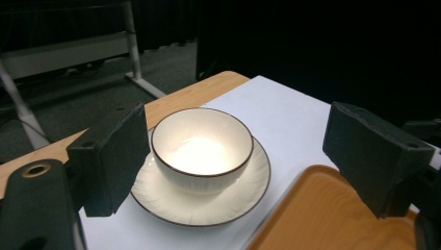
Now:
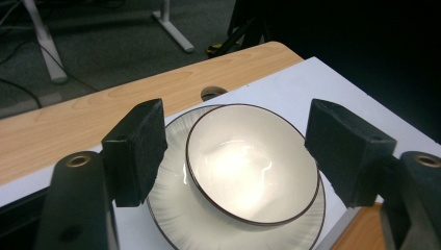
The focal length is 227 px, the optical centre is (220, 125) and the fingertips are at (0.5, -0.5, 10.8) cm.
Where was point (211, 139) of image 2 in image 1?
[174, 139]
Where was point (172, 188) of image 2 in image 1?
[150, 182]
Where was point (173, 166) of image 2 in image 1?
[149, 168]
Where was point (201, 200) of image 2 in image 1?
[175, 178]
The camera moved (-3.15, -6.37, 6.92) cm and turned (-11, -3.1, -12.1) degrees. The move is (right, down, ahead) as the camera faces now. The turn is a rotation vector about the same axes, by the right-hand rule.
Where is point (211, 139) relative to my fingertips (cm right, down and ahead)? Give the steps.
Same point in image 1: (174, 139)
Lens distortion: small
With the camera's turn undone = (174, 139) rotated by (11, 3.1, 12.1) degrees = (189, 87)
Disparity in y = 87 − 139 = -52 px
Pixels from centre = 87 − 125 = -38 px
Depth = (focal length × move down − pixels from centre × move ahead) / disparity = (227 × (-6.37) − (-38) × 6.92) / (-52) = (-1445.99 − (-262.96)) / (-52) = -1183.03 / (-52) = 22.8 cm
Right of the camera = (x − centre x) × depth / focal length = (211 − 220) × 22.8 / 227 = -0.9 cm
Down from the camera = (y − centre y) × depth / focal length = (139 − 125) × 22.8 / 227 = 1.4 cm
From the fingertips = (right, down, depth) − fingertips = (-0.9, 1.4, 22.8) − (0.5, -0.5, 10.8) = (-1.4, 1.9, 12.0) cm
Is that point where the fingertips would close? no
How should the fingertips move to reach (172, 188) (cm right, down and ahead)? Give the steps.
Same point in image 1: (150, 182)
Lens distortion: small
With the camera's turn undone = (150, 182) rotated by (11, 3.1, 12.1) degrees = (159, 123)
Disparity in y = 123 − 188 = -65 px
Pixels from centre = 123 − 125 = -2 px
Depth = (focal length × move down − pixels from centre × move ahead) / disparity = (227 × (-6.37) − (-2) × 6.92) / (-65) = (-1445.99 − (-13.84)) / (-65) = -1432.15 / (-65) = 22.0 cm
Right of the camera = (x − centre x) × depth / focal length = (172 − 220) × 22.0 / 227 = -4.7 cm
Down from the camera = (y − centre y) × depth / focal length = (188 − 125) × 22.0 / 227 = 6.1 cm
From the fingertips = (right, down, depth) − fingertips = (-4.7, 6.1, 22.0) − (0.5, -0.5, 10.8) = (-5.2, 6.6, 11.2) cm
Is that point where the fingertips would close? no
